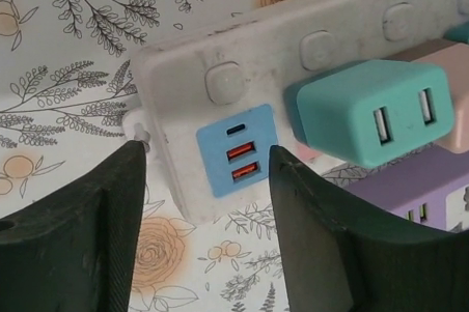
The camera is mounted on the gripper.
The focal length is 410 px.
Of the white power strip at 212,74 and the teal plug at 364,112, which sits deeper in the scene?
the white power strip
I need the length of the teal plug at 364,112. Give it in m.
0.060m
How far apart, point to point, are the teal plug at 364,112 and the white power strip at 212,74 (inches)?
2.3in
